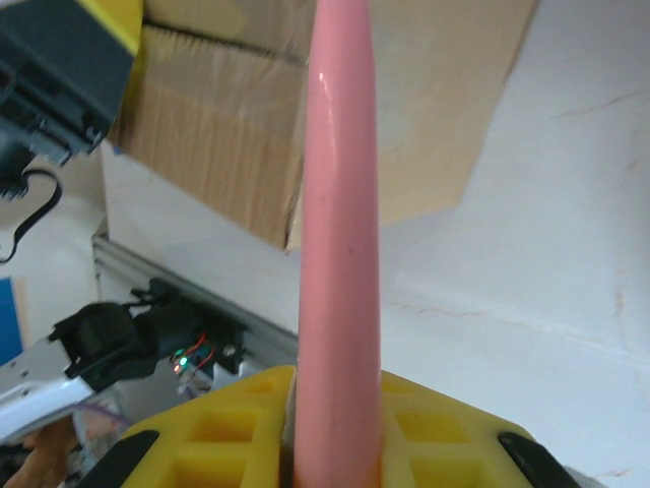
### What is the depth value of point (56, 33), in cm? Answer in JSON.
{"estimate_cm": 17.1}

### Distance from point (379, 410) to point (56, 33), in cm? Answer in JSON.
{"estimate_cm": 20.2}

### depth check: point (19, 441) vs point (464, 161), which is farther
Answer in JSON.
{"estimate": "point (19, 441)"}

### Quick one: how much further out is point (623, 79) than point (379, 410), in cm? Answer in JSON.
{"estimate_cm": 14.1}

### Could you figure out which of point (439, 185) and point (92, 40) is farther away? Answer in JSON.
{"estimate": "point (439, 185)"}

